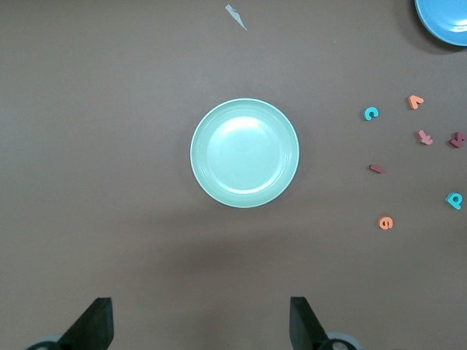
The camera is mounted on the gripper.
the green plate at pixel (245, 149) sideways correction: 0.055 m right.
lens-to-green plate distance: 0.564 m.
